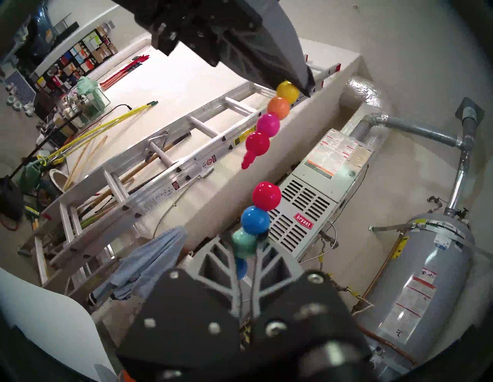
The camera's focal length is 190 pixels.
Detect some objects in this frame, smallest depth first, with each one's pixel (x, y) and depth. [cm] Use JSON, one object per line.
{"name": "aluminum ladder", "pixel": [72, 261], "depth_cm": 71.7}
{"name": "blue cloth", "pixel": [137, 274], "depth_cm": 76.2}
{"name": "silver metal duct pipe", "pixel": [359, 94], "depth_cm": 175.1}
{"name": "yellow pole", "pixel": [102, 127], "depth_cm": 183.0}
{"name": "green plastic bag", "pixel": [86, 86], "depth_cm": 195.6}

